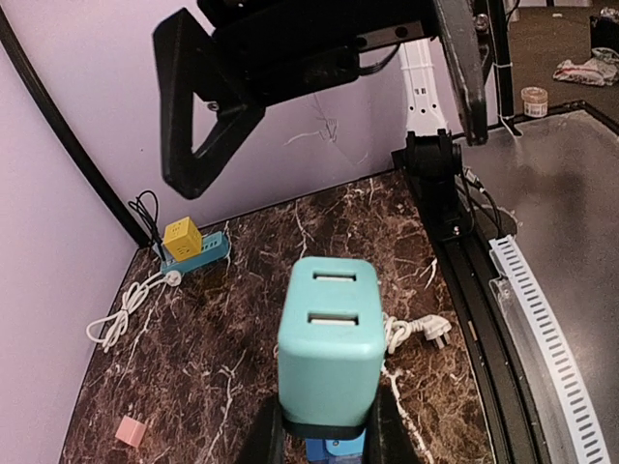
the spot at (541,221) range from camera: 44 cm
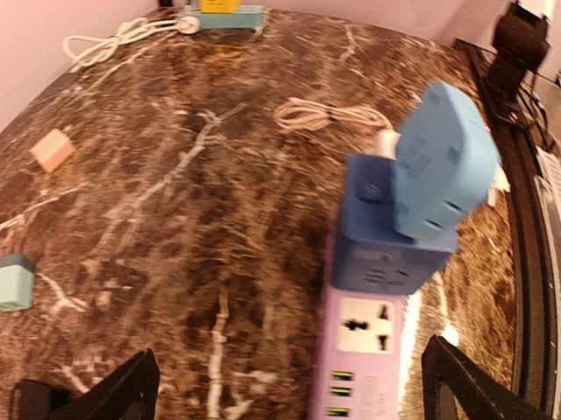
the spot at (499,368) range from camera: 17 cm
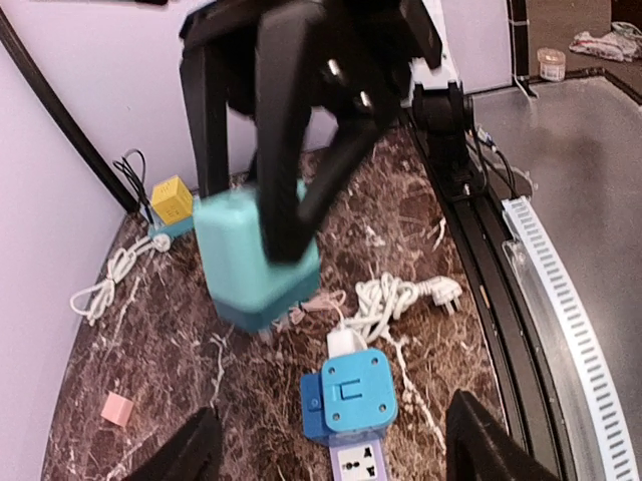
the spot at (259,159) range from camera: 10 cm
